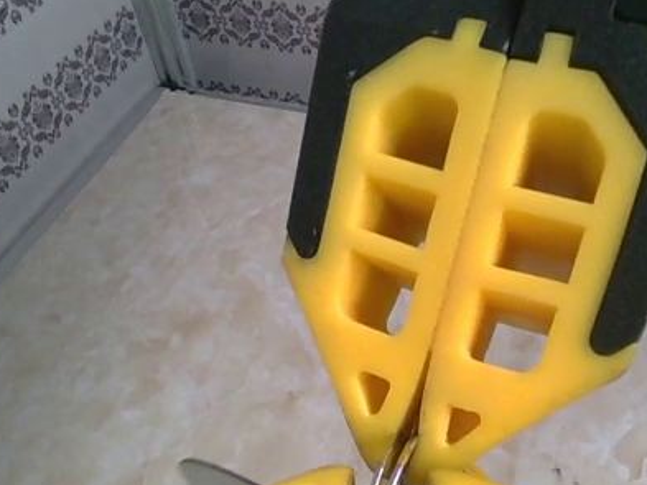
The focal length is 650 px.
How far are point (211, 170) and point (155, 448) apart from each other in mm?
350

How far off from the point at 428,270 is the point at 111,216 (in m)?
0.709

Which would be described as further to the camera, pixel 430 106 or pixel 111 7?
pixel 111 7

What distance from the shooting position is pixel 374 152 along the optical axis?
90mm

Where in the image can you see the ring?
(394,480)

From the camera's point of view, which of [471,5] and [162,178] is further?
[162,178]

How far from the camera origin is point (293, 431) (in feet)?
1.787

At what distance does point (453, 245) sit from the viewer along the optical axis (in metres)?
0.086

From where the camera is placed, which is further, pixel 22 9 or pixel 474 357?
pixel 22 9

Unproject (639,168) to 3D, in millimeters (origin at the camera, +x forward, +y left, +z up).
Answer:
(76, -39, 9)

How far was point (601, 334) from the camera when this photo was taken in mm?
80

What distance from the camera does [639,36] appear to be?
74 mm

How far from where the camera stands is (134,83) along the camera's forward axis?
2.981 ft

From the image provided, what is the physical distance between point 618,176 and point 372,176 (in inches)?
1.27

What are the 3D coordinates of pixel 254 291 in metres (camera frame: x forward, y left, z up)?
(0.653, 0.067, -0.049)

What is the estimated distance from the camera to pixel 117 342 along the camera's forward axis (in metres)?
0.629

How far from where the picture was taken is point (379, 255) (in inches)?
3.58

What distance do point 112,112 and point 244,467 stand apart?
0.541m
